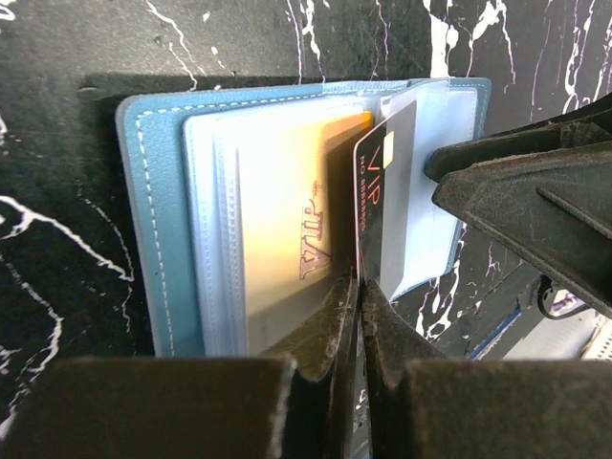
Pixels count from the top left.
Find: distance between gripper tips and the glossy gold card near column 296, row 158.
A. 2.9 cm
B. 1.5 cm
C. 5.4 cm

C.

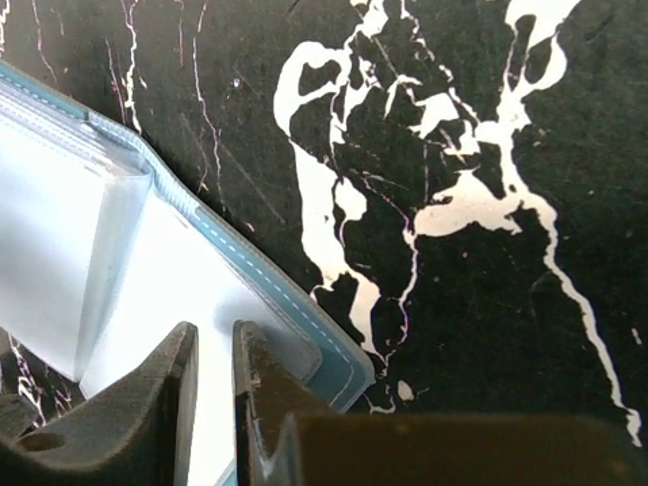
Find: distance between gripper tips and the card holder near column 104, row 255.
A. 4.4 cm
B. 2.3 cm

A.

